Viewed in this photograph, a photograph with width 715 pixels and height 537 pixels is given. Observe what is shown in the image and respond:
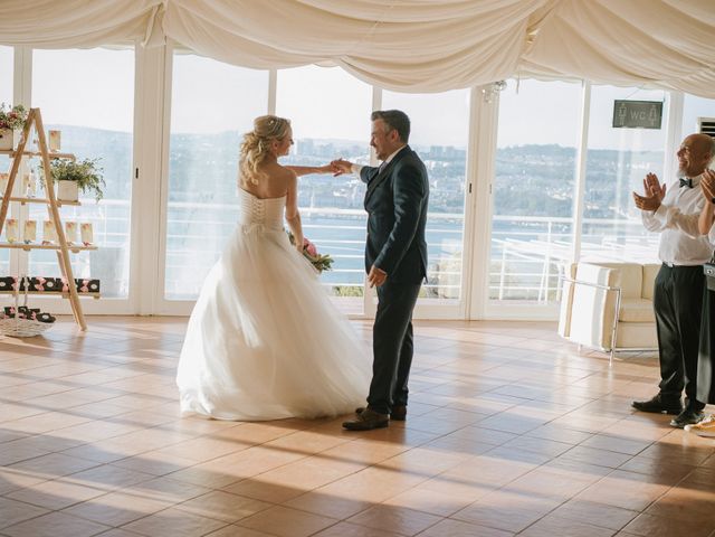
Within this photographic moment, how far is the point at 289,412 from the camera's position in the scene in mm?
5648

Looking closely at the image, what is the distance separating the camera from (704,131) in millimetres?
10711

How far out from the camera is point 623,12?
8.18 meters

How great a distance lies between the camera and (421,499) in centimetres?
432

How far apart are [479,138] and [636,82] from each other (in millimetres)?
1648

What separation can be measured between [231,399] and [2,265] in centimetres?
444

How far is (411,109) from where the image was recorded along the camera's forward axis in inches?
392

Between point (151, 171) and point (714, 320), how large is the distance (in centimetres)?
565

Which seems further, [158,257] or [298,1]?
[158,257]

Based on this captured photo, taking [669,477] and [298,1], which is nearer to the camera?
[669,477]

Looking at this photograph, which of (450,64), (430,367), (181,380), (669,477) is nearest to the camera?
(669,477)

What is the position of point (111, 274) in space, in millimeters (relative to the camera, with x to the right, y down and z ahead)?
(-2371, 59, 9430)

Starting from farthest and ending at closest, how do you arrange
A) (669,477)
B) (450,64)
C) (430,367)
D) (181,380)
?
(450,64)
(430,367)
(181,380)
(669,477)

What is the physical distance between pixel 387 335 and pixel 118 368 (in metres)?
2.32

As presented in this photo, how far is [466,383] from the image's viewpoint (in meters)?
6.93

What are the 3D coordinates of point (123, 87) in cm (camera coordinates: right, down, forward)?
(-222, -171, 927)

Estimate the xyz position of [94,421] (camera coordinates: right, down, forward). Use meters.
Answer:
(-1.45, 0.84, 5.40)

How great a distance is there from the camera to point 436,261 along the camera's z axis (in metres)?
10.3

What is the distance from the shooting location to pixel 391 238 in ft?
17.5

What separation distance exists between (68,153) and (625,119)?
5801mm

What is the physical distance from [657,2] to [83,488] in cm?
617

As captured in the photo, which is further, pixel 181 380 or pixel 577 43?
pixel 577 43

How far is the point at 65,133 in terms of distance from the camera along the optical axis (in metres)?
9.20
